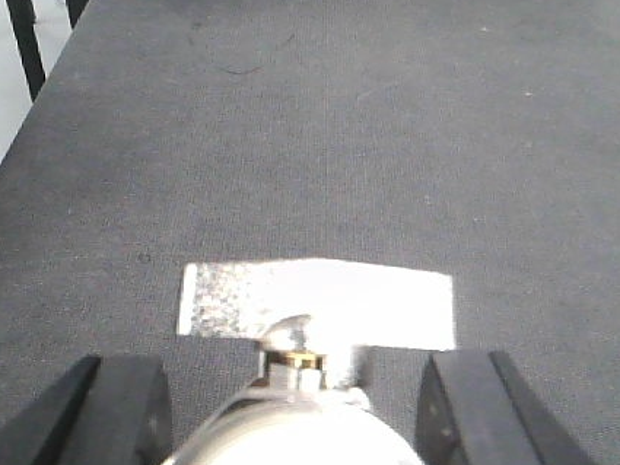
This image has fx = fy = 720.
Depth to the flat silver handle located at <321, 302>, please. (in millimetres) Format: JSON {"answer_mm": 121}
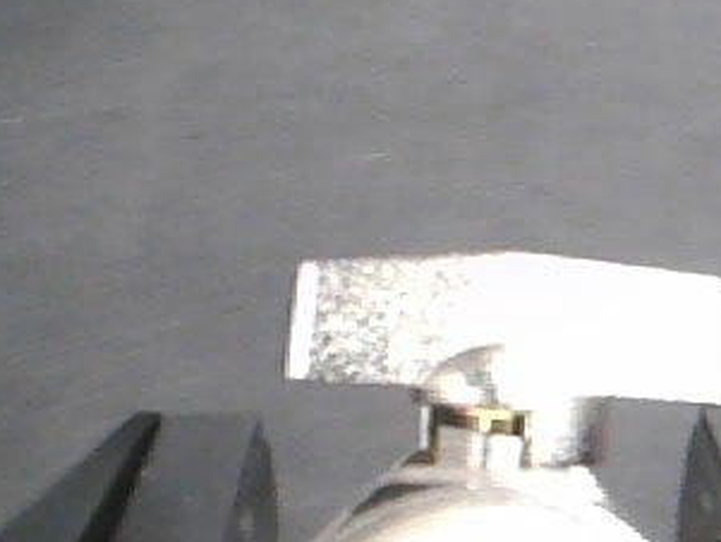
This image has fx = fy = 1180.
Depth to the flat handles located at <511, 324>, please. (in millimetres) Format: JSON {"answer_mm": 122}
